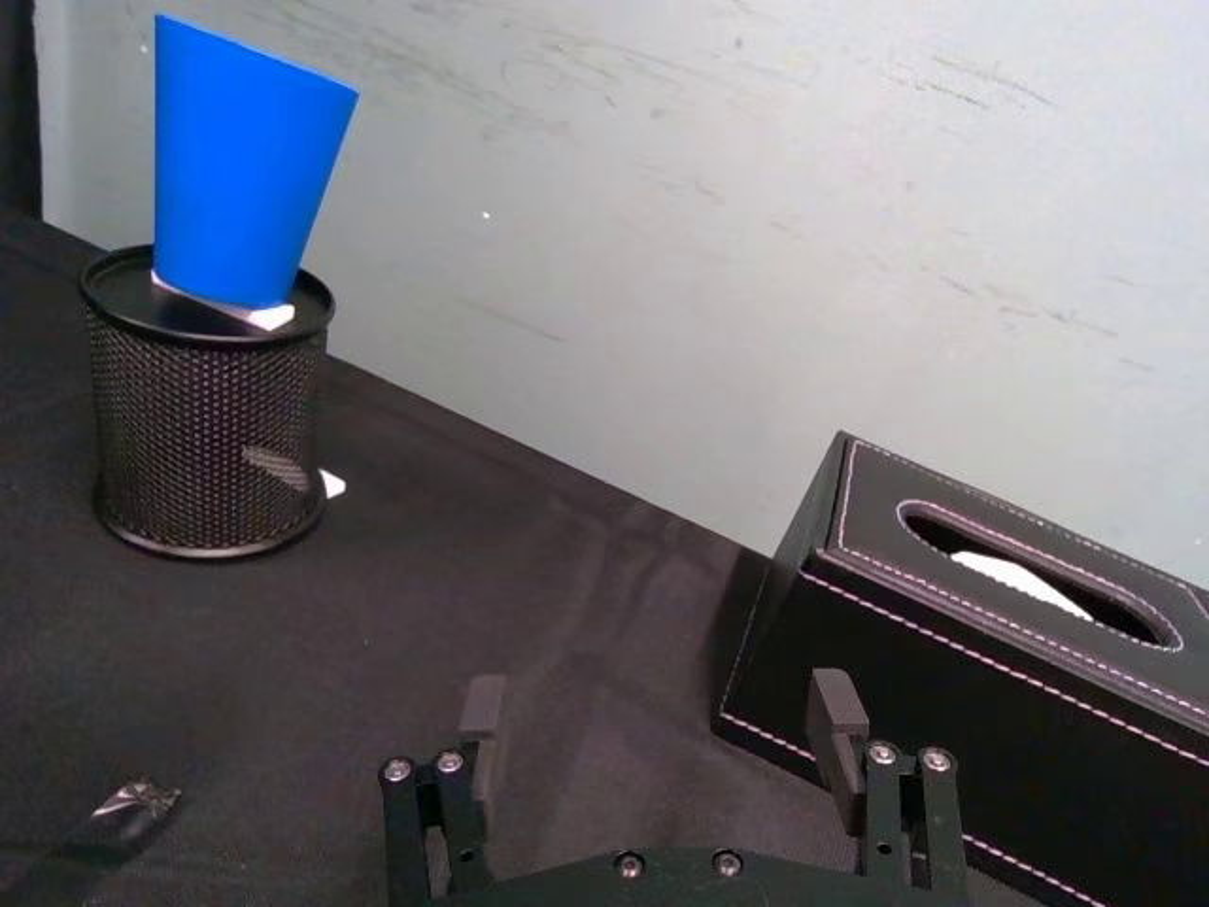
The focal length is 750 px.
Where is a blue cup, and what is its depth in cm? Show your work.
Pixel: (242, 161)
Endpoints: (182, 313), (259, 52)
Apparent size = sqrt((259 - 182)**2 + (313 - 52)**2) = 272 px
Physical size ~ 9.0 cm
Depth = focal length * physical size / apparent size = 750 * 9.0 / 272 = 24.8 cm
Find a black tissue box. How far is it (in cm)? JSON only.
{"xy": [1002, 660], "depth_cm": 24.7}
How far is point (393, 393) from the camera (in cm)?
44.6
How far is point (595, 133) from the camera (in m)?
0.652
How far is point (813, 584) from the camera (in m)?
0.258
